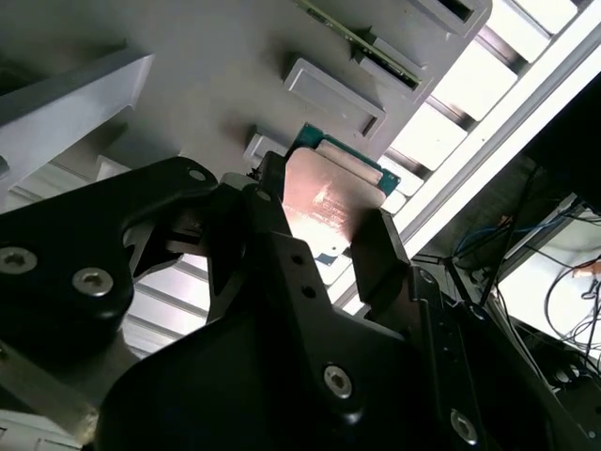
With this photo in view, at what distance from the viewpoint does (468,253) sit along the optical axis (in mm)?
1197

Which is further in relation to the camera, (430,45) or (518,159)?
(518,159)

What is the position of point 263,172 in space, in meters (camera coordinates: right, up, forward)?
(-0.013, 0.018, 0.132)

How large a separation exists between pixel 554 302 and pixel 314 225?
4.835ft

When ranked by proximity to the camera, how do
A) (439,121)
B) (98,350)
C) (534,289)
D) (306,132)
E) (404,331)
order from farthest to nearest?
(534,289), (439,121), (306,132), (404,331), (98,350)

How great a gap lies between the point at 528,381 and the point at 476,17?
156 mm

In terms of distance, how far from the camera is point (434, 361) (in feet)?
0.258

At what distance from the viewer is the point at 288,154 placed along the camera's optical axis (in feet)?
0.453

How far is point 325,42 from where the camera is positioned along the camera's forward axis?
0.195m

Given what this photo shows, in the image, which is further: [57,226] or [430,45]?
[430,45]

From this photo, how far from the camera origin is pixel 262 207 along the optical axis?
105mm

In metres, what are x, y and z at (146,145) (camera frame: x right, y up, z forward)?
(-0.090, 0.046, 0.219)

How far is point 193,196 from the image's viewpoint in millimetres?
100

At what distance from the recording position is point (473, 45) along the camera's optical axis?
201mm

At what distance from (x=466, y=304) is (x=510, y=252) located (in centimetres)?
109.2

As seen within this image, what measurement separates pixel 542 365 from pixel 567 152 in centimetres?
107.2

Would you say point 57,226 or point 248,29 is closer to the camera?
point 57,226

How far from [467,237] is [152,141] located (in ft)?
4.157

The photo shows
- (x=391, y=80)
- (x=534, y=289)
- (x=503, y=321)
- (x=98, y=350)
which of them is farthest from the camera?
(x=534, y=289)

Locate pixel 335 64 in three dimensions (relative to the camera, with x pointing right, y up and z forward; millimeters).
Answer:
(20, 86, 201)

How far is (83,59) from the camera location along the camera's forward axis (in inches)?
7.92

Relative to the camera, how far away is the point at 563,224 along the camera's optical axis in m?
1.104
